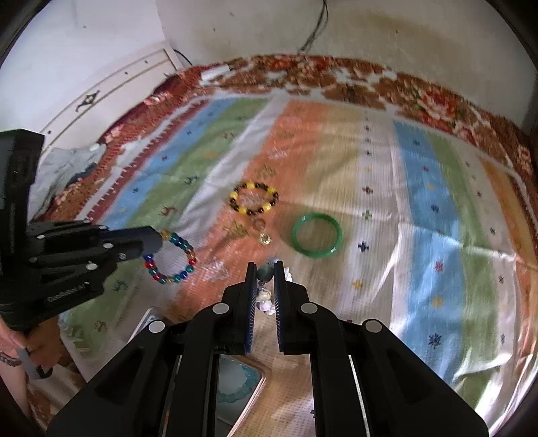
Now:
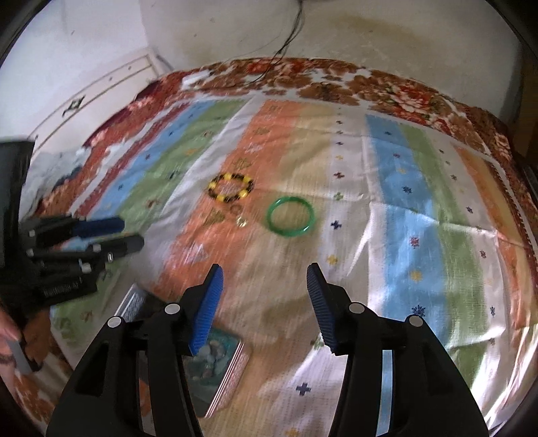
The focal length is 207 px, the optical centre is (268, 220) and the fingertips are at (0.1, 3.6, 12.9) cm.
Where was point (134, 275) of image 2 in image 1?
[150, 290]
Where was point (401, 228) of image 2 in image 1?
[427, 252]
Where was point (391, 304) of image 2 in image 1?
[410, 332]
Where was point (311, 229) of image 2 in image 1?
[338, 251]
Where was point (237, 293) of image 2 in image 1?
[258, 316]
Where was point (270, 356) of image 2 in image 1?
[288, 380]
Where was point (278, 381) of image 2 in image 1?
[294, 404]
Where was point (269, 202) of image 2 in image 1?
[295, 217]
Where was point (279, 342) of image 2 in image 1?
[299, 367]
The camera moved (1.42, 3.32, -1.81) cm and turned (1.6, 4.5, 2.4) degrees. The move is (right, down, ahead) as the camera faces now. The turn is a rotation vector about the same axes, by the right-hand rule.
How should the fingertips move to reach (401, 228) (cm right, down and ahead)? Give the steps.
In image 1: (427, 252)
Lens distortion: too large to triangulate
Depth by eye: about 28.2 cm
Right of the camera: about 21.4 cm
Down from the camera: about 1.3 cm
From the fingertips = (right, down, depth) - fingertips = (21.4, 1.3, 28.2) - (0.1, 3.6, 12.9) = (21.3, -2.3, 15.3) cm
Would closing now pinch that exact spot? no
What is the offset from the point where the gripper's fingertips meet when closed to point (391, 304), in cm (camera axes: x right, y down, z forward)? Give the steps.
In image 1: (410, 332)
Lens distortion: too large to triangulate
Depth by eye: about 22.0 cm
Right of the camera: about 16.2 cm
Down from the camera: about 11.1 cm
From the fingertips = (right, down, depth) - fingertips = (16.2, 11.1, 22.0) - (0.1, 3.6, 12.9) = (16.1, 7.5, 9.1) cm
Would closing now pinch that exact spot? no
